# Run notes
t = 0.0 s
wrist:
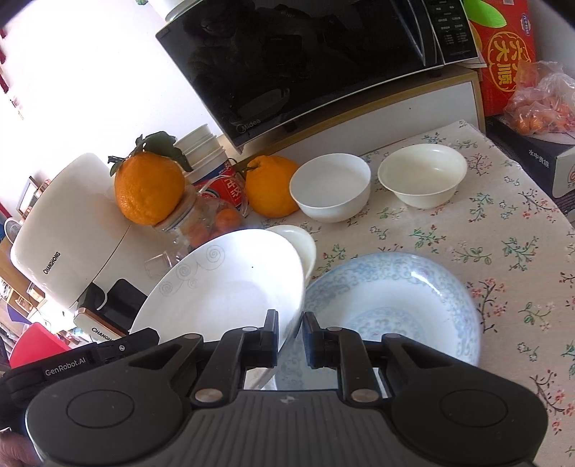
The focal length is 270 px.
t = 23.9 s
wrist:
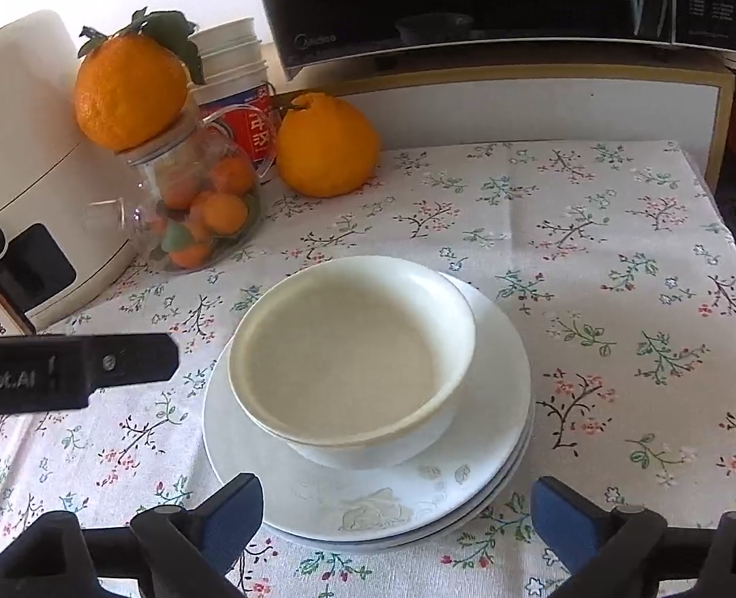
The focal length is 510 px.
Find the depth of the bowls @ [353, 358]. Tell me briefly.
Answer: Maybe 0.259 m.
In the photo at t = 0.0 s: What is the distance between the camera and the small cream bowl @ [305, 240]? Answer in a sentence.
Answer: I'd estimate 0.303 m.
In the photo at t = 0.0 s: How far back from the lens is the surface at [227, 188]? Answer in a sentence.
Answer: That's 0.432 m.
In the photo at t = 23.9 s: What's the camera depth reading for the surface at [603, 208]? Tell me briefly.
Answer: Depth: 0.392 m.
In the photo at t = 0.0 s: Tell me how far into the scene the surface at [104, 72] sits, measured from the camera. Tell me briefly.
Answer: 0.462 m from the camera.
